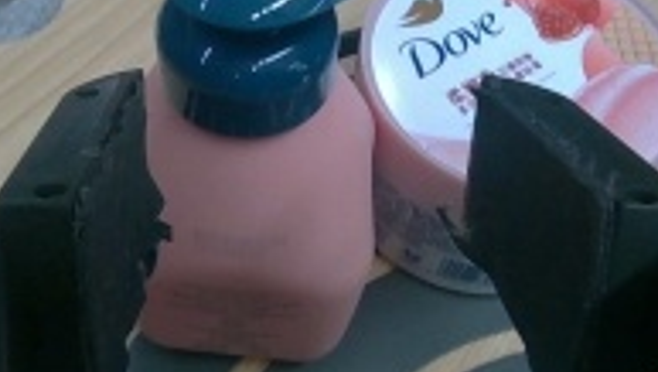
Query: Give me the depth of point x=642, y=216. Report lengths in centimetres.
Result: 7.8
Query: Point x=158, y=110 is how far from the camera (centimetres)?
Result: 15.8
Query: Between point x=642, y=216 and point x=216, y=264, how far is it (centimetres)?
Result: 11.3
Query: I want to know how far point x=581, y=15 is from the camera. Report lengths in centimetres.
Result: 23.5
